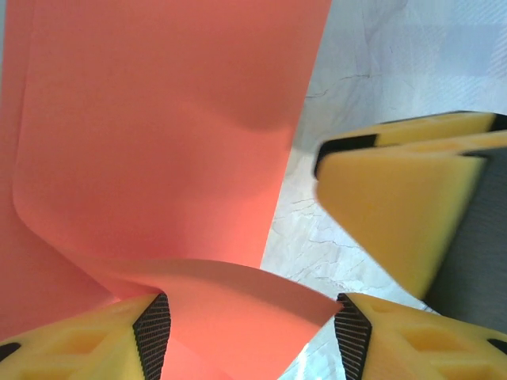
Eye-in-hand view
How much does the wrist need to advance for the fingertips to be even with the orange sheet at 162,104? Answer: 2.2 centimeters
how to center the jaws on the orange sheet at 162,104? left or right, up or down, how much Answer: 2.5 centimeters left; 5.6 centimeters up
